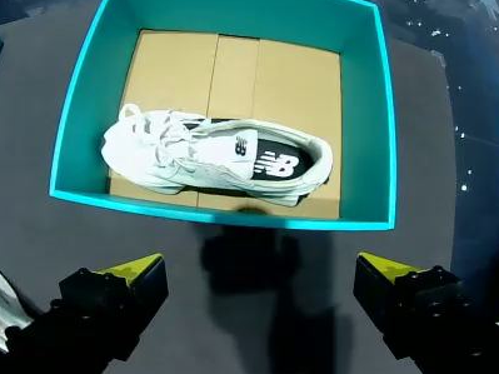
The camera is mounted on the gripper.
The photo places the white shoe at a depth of 27.9 cm.
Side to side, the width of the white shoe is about 7.6 cm.
